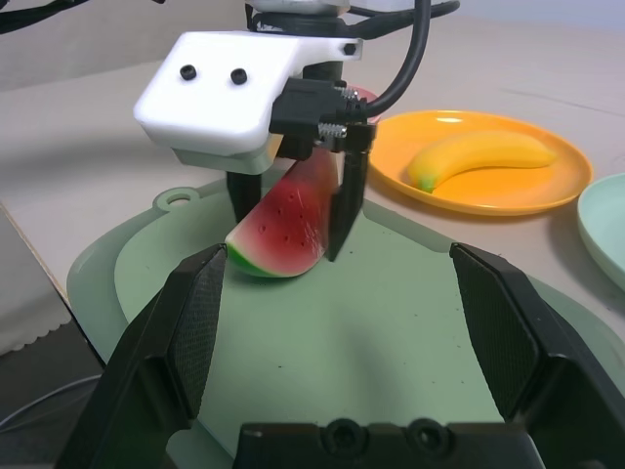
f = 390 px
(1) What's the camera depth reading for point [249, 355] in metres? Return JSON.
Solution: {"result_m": 0.196}
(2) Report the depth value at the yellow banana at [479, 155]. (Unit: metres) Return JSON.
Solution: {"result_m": 0.326}
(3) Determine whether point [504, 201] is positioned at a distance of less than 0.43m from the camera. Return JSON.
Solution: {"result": true}
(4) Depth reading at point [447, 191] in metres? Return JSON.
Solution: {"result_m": 0.311}
